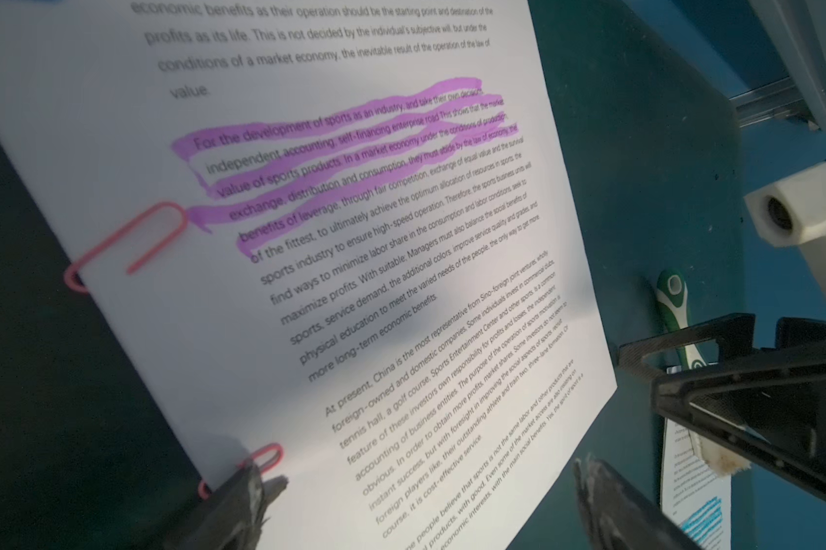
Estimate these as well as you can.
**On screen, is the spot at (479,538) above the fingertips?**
no

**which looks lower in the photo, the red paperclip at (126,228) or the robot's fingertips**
the robot's fingertips

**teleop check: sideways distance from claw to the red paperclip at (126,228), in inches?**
3 inches left

